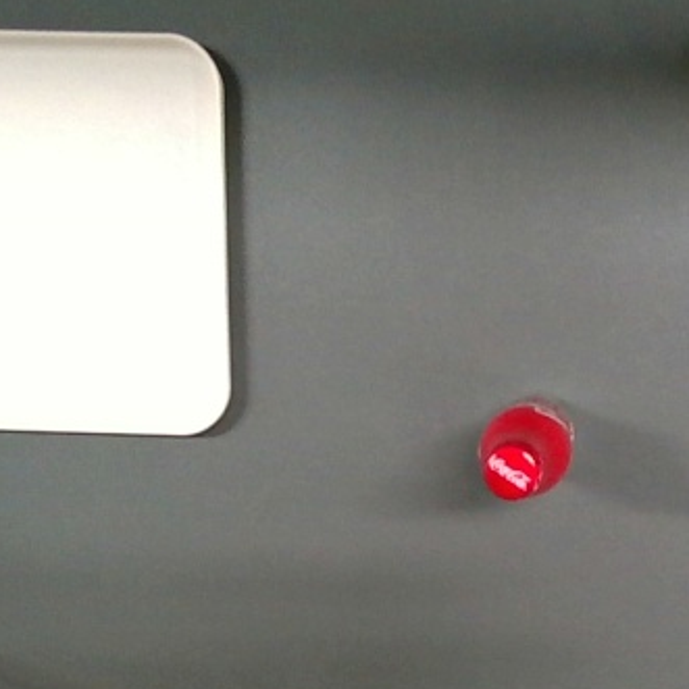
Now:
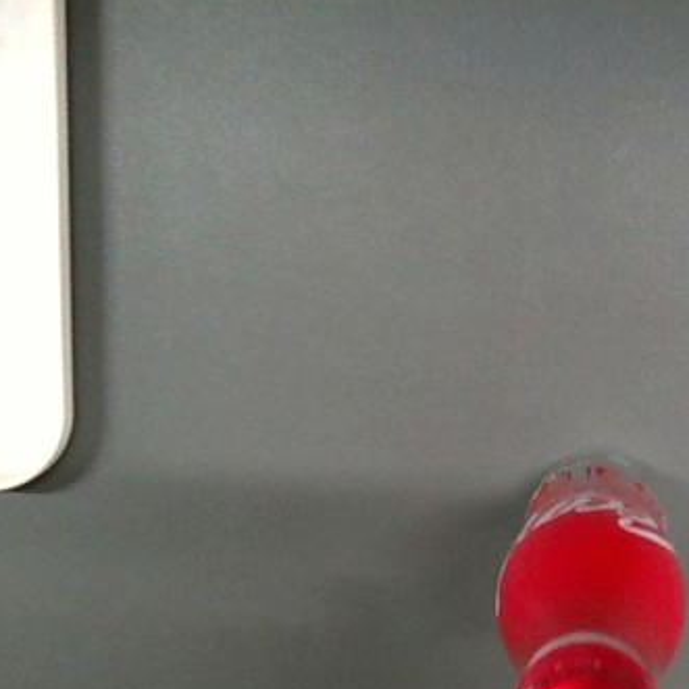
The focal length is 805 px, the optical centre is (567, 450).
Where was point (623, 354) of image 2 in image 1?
[546, 338]
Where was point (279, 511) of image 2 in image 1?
[353, 439]
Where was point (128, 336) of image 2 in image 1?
[262, 342]
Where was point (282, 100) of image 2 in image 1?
[346, 205]
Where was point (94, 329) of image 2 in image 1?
[243, 339]
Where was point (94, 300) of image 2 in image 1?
[242, 322]
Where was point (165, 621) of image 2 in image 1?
[287, 509]
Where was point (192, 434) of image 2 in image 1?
[301, 396]
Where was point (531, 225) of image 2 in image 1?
[490, 268]
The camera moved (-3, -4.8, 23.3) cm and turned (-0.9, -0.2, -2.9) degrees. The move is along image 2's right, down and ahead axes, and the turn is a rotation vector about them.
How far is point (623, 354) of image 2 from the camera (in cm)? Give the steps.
Same point in image 1: (546, 338)
Lens distortion: small
Without the rotation = (546, 338) rotated by (0.9, 0.2, 2.9) degrees = (555, 324)
Disparity in x = 555 - 623 = -68 px
Pixels from centre = 555 - 567 = -12 px
Depth = (focal length × move right - pixels from centre × move ahead) / disparity = (805 × (-3) - (-12) × 23.3) / (-68) = (-2415 - (-279.6)) / (-68) = -2135.4 / (-68) = 31.4 cm
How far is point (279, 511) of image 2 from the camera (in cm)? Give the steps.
Same point in image 1: (353, 439)
Lens distortion: small
Without the rotation = (353, 439) rotated by (0.9, 0.2, 2.9) degrees = (357, 416)
Disparity in y = 416 - 511 = -95 px
Pixels from centre = 416 - 450 = -34 px
Depth = (focal length × move down - pixels from centre × move ahead) / disparity = (805 × (-4.8) - (-34) × 23.3) / (-95) = (-3864 - (-792.2)) / (-95) = -3071.8 / (-95) = 32.3 cm
